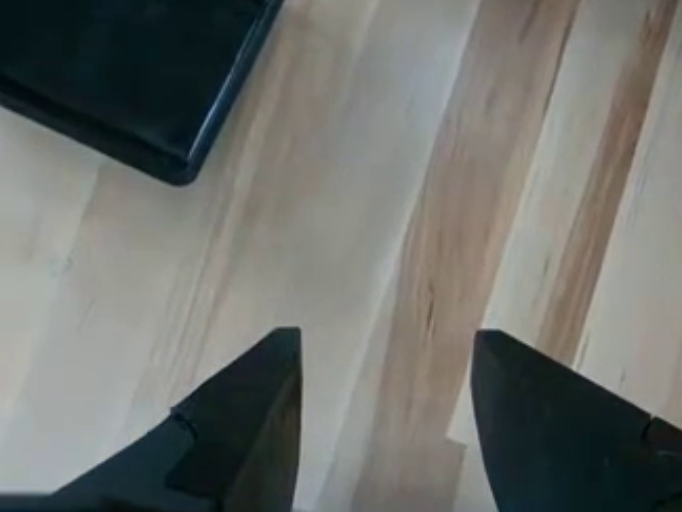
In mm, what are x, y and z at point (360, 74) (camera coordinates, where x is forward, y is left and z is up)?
(310, -9, 83)

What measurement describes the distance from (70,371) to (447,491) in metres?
0.173

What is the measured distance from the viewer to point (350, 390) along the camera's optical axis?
305mm

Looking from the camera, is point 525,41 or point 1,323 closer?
point 1,323

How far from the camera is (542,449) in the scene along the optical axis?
8.0 centimetres

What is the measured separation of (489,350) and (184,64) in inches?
9.59

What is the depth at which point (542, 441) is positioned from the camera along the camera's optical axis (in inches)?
3.14

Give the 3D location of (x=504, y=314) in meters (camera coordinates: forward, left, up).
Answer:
(0.309, -0.074, -0.027)

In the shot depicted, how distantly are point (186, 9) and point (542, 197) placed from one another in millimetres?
182

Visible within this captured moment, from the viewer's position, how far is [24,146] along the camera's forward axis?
11.72 inches

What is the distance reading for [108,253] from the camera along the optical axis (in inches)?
11.72

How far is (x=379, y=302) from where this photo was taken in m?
0.305

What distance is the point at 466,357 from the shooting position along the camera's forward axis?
0.309 meters

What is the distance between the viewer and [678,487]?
0.060 meters

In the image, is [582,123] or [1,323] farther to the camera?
[582,123]

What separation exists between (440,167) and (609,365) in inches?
4.71

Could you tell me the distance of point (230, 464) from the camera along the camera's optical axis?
0.064m

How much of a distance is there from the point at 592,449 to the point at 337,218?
24.1 centimetres

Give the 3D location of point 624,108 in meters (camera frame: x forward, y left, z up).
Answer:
(0.318, -0.132, 0.069)
